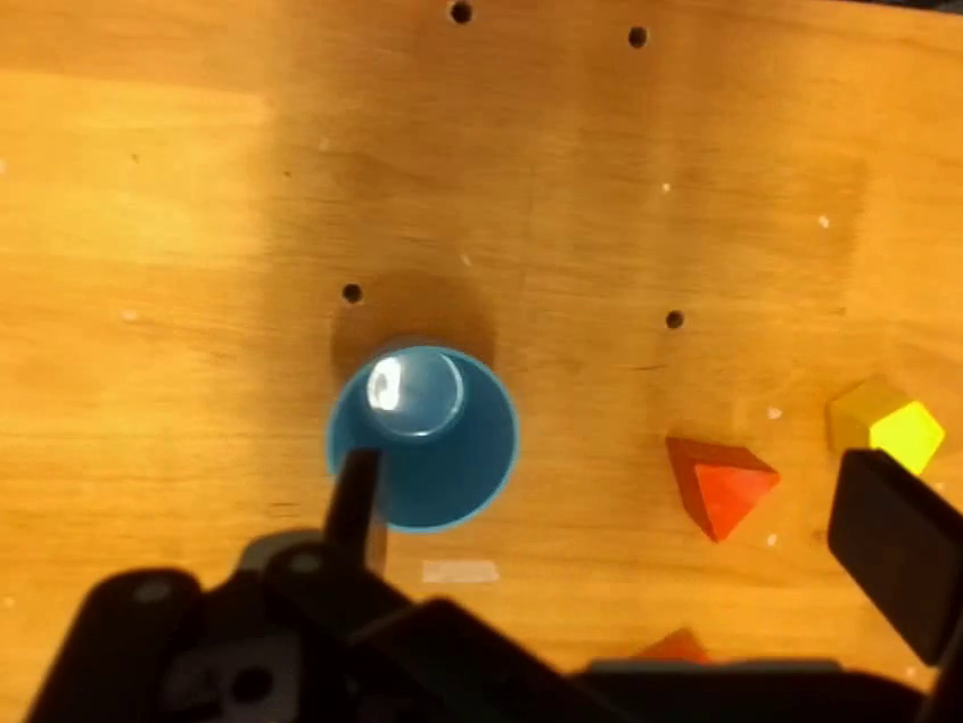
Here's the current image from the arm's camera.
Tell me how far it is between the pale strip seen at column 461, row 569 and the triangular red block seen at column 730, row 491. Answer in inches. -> Approx. 5.7 inches.
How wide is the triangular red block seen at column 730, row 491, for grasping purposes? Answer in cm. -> Approx. 5.5 centimeters.
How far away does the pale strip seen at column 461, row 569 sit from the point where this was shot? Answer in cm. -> Approx. 44.7 centimeters.
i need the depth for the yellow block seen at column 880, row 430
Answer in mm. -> Approx. 427 millimeters.
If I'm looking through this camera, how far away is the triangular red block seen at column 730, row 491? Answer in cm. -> Approx. 41.8 centimeters.
